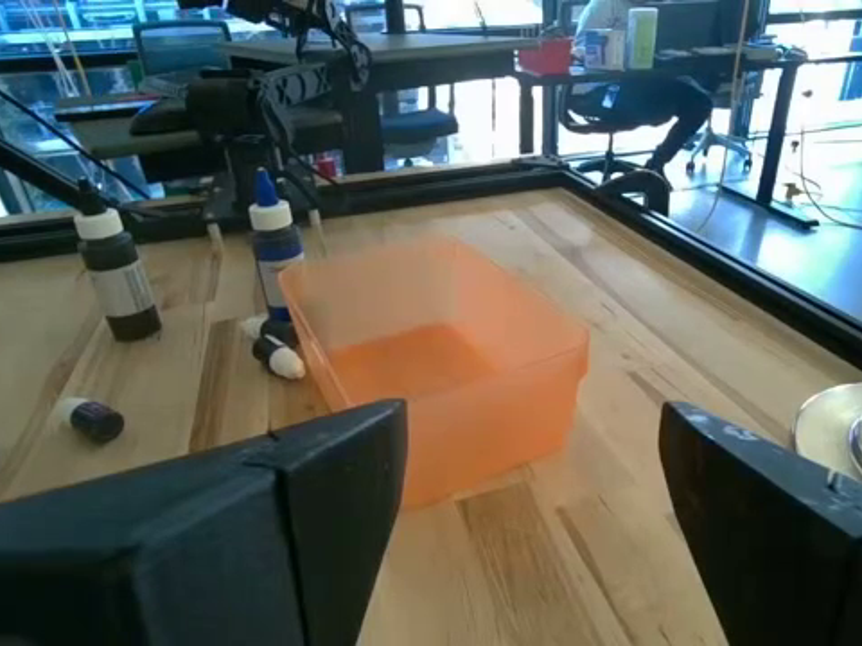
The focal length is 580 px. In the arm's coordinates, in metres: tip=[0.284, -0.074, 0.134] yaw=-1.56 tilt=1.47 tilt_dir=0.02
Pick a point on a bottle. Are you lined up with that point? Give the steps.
Bottle: at (106, 248)
Where the gripper would land if lowered vertically: below the image
Offset right in the image: about -0.279 m
Offset up in the image: about 0.288 m
Image right, in the arm's axes = (cos(yaw), sin(yaw)) = (cos(-1.56), sin(-1.56)) = (0.011, -1.000)
Image up, in the arm's axes = (-sin(yaw), cos(yaw)) = (1.000, 0.011)
Move = offset right * image right + offset up * image up = -0.279 * (0.011, -1.000) + 0.288 * (1.000, 0.011) = (0.285, 0.282) m
Target = tip + move = (0.284, -0.074) + (0.285, 0.282) = (0.569, 0.208) m
Distance to move = sqrt(0.285^2 + 0.282^2) = 0.401 m
Lined up (within 0.02 m)? 0.401 >= 0.02, so no
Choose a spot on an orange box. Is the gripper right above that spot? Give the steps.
Orange box: at (426, 329)
Where the gripper would land if lowered vertically: below the image
Offset right in the image: about -0.063 m
Offset up in the image: about 0.284 m
Image right, in the arm's axes = (cos(yaw), sin(yaw)) = (cos(-1.56), sin(-1.56)) = (0.011, -1.000)
Image up, in the arm's axes = (-sin(yaw), cos(yaw)) = (1.000, 0.011)
Move = offset right * image right + offset up * image up = -0.063 * (0.011, -1.000) + 0.284 * (1.000, 0.011) = (0.283, 0.066) m
Target = tip + move = (0.284, -0.074) + (0.283, 0.066) = (0.567, -0.008) m
Distance to move = sqrt(0.283^2 + 0.066^2) = 0.291 m
Lined up (within 0.02 m)? 0.291 >= 0.02, so no
